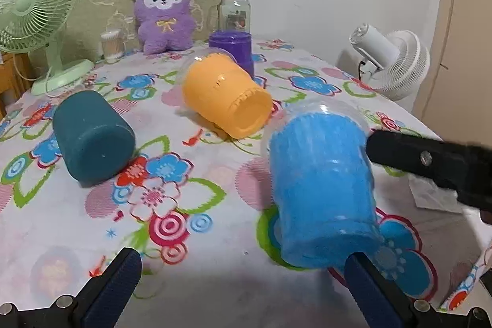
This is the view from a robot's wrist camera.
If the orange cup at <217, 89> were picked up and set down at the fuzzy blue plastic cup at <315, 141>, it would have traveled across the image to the right.
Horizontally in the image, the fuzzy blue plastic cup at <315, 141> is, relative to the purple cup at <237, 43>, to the right.
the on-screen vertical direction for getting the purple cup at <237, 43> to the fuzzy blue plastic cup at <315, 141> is down
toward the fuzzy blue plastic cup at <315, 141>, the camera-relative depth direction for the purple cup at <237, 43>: closer
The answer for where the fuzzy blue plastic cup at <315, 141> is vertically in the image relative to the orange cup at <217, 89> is down.
